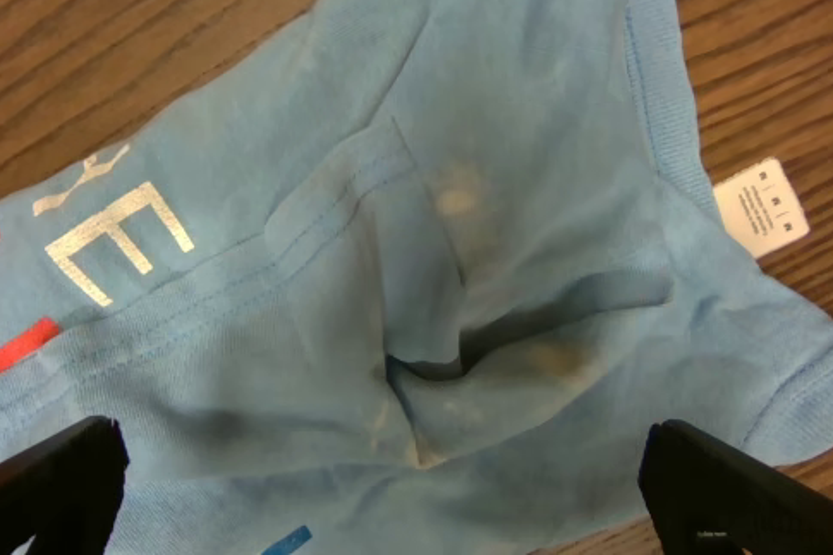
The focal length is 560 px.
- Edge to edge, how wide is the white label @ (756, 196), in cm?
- 2.3 cm
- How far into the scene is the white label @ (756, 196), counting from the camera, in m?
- 0.169 m
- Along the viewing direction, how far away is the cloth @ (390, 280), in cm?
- 15.6 cm
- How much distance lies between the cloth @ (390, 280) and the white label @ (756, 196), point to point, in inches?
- 4.6 in
